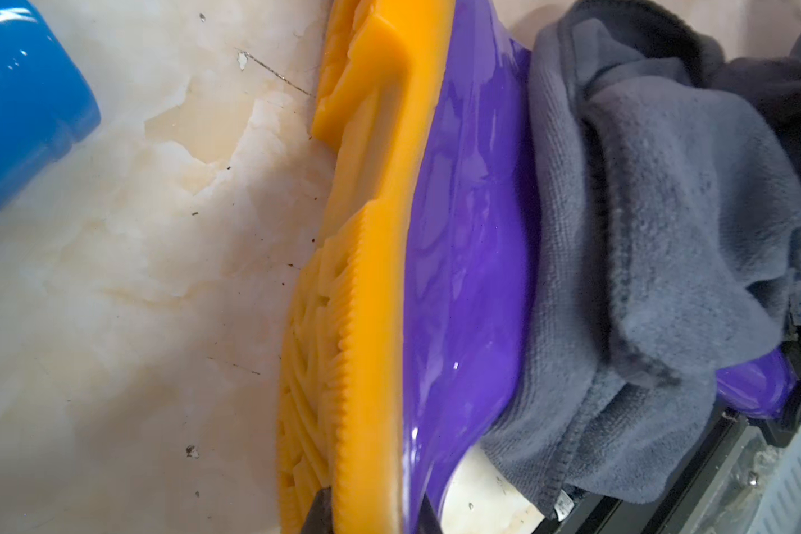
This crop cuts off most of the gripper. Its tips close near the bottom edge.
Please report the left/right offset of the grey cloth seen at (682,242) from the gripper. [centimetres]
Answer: right by 10.2
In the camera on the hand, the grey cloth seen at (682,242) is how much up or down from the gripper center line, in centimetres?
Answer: up by 4.9
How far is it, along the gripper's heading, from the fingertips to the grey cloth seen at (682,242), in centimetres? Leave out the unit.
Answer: 5.2
